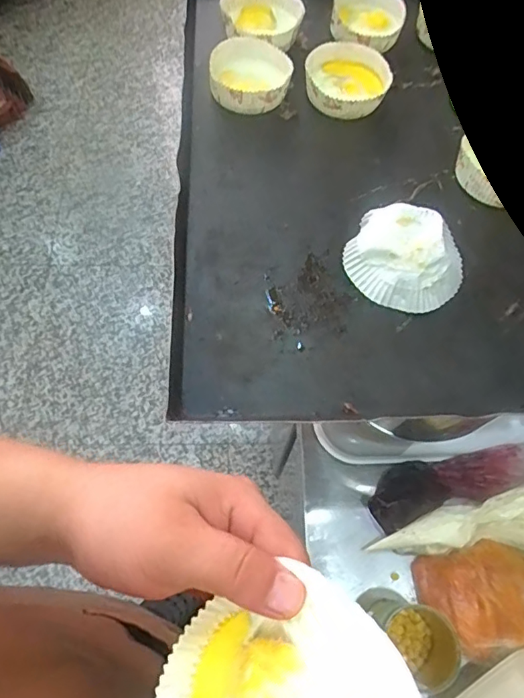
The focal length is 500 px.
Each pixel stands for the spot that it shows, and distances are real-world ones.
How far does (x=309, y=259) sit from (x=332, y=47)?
11.48 inches

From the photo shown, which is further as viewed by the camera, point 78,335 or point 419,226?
point 78,335

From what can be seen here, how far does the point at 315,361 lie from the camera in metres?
0.439

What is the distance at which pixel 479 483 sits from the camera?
0.634m

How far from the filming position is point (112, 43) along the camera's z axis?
7.572ft

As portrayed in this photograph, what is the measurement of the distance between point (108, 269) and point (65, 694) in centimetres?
161.0

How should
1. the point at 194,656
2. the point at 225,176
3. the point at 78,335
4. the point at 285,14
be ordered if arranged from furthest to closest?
the point at 78,335
the point at 285,14
the point at 225,176
the point at 194,656

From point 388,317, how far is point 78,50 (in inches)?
96.02

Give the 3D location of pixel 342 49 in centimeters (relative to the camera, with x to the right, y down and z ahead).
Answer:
(9.5, -35.2, 59.3)

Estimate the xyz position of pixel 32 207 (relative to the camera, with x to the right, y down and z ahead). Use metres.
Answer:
(-0.820, -0.504, 1.803)

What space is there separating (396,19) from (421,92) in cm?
10.1

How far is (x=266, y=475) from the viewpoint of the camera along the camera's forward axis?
4.732 feet

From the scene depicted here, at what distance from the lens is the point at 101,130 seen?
6.695 ft

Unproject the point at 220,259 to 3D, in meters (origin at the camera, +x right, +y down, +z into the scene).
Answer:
(-0.040, -0.085, 0.478)

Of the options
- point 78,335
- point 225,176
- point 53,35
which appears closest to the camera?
point 225,176

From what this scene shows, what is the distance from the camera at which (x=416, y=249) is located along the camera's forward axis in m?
0.457

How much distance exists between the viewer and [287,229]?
50.7 cm

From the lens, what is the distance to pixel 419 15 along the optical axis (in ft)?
2.103

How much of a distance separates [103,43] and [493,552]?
259.4cm

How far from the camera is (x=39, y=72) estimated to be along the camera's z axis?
2181 millimetres

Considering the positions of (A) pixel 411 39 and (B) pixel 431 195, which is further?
(A) pixel 411 39

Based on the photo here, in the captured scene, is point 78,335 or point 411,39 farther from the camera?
point 78,335

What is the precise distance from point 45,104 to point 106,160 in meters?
0.389
